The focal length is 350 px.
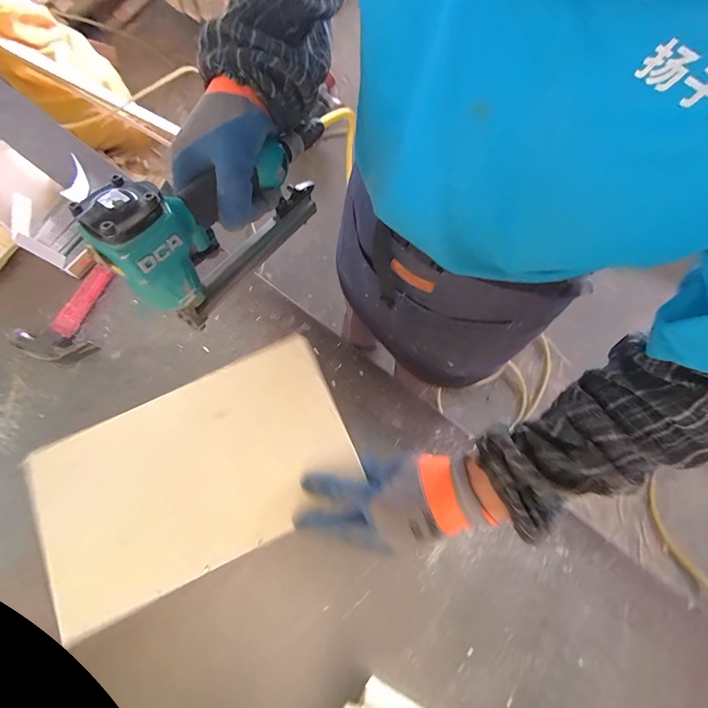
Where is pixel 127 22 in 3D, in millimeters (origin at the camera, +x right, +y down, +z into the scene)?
(-1126, -1652, 1745)

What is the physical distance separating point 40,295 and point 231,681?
657 mm

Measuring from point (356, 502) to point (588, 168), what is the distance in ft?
1.111

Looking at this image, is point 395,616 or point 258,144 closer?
point 258,144

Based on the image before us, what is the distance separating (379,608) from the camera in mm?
463

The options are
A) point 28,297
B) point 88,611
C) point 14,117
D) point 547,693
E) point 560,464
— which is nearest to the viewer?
point 560,464

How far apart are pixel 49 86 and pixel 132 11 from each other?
1.026 meters

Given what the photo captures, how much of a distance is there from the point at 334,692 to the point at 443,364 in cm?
48.6

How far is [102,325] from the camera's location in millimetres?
582

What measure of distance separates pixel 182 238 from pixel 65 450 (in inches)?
12.12

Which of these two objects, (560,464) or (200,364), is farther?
(200,364)

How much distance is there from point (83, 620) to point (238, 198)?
0.453 meters

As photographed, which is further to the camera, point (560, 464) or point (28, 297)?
point (28, 297)

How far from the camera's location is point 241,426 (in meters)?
0.420

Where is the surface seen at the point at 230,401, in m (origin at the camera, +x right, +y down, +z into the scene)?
(-0.149, 0.057, 0.424)

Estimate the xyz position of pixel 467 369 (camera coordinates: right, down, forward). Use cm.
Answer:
(19.8, 2.7, 61.4)

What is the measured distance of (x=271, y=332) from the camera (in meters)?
0.577

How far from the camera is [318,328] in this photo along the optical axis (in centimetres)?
58.6

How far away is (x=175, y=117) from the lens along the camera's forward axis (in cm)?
153.5

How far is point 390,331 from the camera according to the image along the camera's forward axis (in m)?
0.632

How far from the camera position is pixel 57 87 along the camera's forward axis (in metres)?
1.181

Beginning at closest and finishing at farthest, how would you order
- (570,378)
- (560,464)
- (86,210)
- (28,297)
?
(86,210) → (560,464) → (28,297) → (570,378)

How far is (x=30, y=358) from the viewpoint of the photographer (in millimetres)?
565
